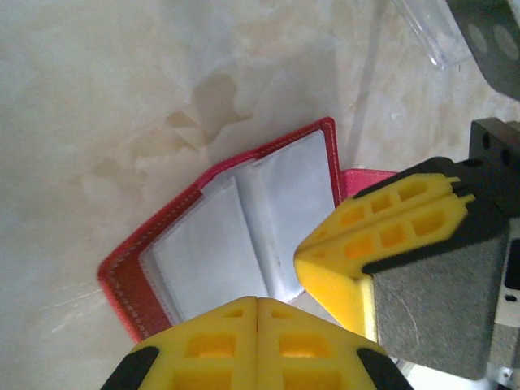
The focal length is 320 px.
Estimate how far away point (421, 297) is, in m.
0.093
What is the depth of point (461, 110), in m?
0.314
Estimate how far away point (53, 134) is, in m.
0.113
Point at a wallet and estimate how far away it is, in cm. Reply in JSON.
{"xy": [219, 245], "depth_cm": 16.0}
